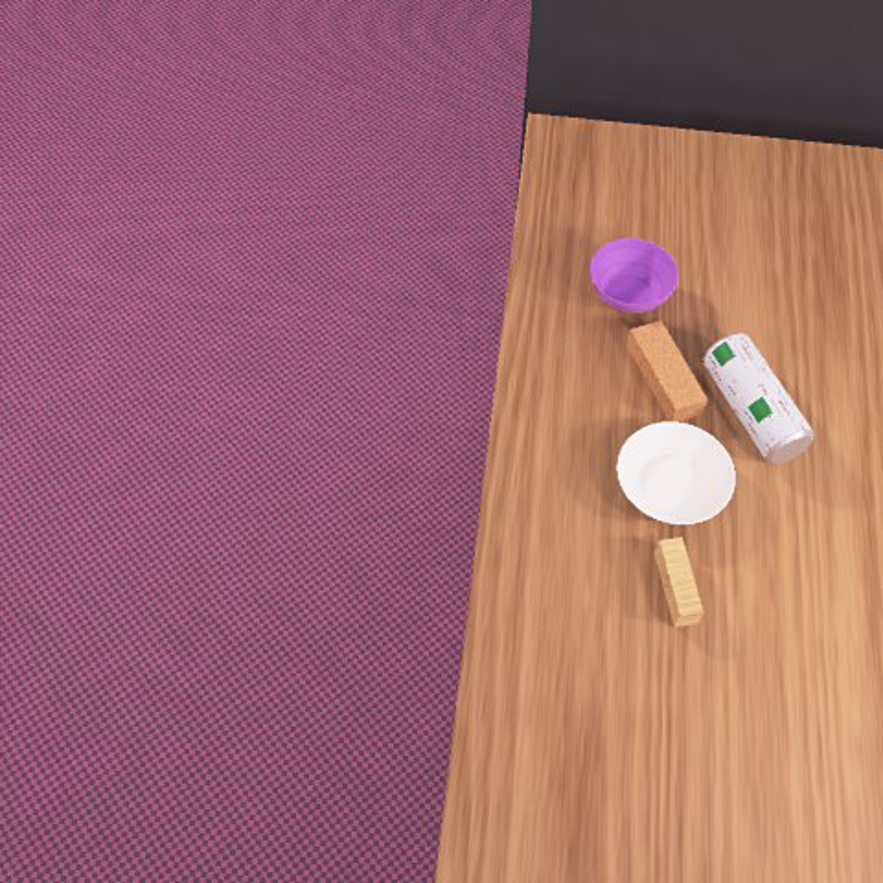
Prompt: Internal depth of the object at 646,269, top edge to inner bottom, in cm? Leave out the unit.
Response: 4

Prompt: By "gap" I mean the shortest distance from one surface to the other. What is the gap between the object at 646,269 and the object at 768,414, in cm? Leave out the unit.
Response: 7

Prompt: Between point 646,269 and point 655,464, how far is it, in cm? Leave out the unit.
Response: 24

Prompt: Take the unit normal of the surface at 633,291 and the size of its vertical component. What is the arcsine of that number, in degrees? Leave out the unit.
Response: 90

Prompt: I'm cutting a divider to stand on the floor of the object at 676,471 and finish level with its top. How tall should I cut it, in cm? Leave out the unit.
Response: 2

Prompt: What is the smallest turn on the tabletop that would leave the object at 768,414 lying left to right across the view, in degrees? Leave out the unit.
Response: 68

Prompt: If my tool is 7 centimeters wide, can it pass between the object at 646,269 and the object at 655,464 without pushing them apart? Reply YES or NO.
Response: YES

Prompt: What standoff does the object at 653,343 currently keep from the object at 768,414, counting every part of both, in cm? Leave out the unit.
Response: 2

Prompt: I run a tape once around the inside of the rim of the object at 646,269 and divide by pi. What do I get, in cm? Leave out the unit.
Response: 9

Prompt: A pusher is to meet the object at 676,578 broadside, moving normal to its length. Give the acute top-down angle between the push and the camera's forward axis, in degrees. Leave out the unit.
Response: 82

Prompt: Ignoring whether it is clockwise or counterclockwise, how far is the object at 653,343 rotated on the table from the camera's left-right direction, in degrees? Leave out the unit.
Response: 70

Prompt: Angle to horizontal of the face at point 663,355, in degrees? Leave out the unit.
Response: 0

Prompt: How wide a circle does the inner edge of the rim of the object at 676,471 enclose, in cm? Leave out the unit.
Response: 11

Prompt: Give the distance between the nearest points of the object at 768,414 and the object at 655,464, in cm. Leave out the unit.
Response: 4

